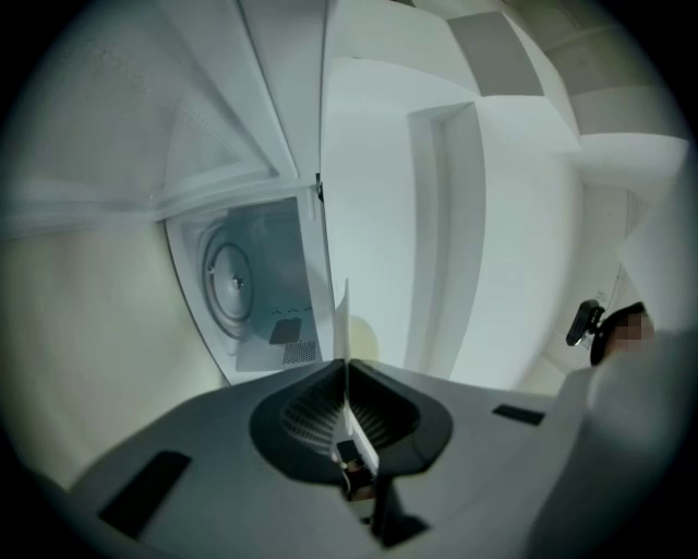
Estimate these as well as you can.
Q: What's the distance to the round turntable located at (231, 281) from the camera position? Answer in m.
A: It's 0.303 m away.
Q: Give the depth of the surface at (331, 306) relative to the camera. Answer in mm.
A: That's 239 mm.
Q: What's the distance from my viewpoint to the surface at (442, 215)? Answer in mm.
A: About 530 mm from the camera.
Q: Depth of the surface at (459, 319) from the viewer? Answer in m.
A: Approximately 0.543 m.
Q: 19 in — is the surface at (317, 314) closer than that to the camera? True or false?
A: True.
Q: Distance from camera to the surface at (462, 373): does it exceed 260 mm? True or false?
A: True.
